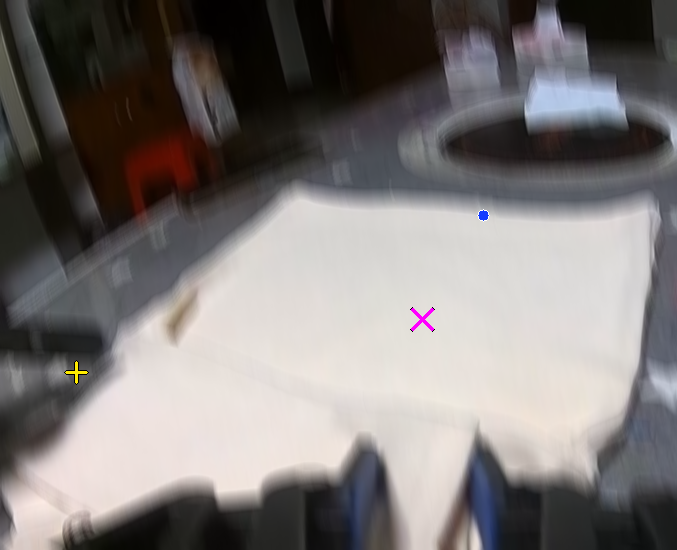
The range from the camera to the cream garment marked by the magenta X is twenty-six centimetres.
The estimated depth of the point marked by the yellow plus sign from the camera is thirty-two centimetres.
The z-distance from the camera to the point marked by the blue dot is thirty-four centimetres.
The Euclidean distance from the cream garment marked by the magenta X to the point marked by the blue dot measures eleven centimetres.
